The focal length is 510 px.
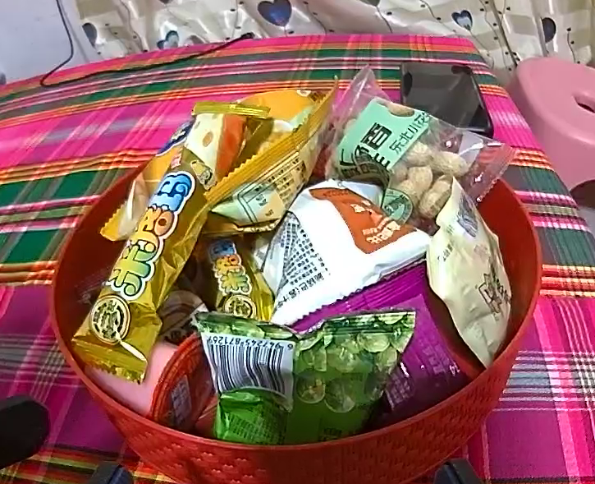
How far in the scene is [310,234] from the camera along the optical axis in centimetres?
20.4

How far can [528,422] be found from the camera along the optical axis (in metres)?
0.188

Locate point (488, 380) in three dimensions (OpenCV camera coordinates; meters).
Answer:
(0.061, 0.042, 0.148)

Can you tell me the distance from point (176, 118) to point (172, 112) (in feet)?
0.055

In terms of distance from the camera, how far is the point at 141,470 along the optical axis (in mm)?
187

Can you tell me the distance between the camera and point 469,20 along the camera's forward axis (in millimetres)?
697

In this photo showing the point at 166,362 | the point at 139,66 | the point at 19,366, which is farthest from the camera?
the point at 139,66

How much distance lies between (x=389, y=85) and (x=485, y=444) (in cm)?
38.1

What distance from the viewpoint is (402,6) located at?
2.153ft

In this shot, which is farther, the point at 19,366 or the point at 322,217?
the point at 19,366

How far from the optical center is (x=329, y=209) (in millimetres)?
209

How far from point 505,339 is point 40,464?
0.681 feet

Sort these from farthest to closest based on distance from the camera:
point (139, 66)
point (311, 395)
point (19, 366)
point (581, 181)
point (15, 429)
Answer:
point (139, 66) → point (581, 181) → point (19, 366) → point (311, 395) → point (15, 429)

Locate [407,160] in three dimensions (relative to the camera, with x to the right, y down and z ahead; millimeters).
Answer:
(52, -40, 236)

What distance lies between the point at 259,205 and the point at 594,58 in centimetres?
71.8

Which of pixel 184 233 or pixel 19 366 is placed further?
pixel 19 366

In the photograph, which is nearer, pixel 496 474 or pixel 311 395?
pixel 311 395

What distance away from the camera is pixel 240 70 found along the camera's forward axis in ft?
1.812

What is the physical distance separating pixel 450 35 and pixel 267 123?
544 millimetres

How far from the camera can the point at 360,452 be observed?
0.457 feet

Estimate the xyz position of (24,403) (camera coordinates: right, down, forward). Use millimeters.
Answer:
(-74, 41, 117)

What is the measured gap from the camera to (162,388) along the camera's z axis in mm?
161

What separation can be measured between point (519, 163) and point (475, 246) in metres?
0.199
